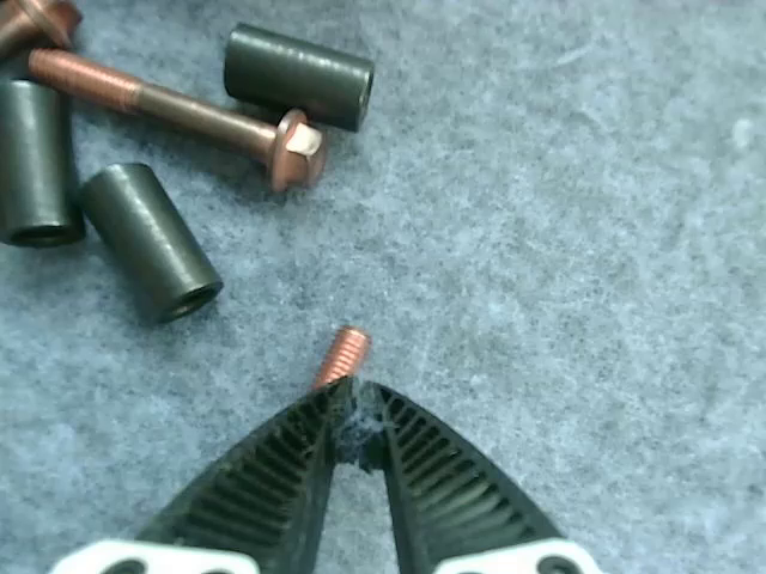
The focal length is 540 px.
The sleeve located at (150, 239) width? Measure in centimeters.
1.7 cm
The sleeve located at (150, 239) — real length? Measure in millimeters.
37 mm
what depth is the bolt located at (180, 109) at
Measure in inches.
5.1 in
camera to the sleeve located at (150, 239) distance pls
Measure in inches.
4.7 in
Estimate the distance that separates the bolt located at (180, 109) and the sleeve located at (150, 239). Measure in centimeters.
3.3 cm
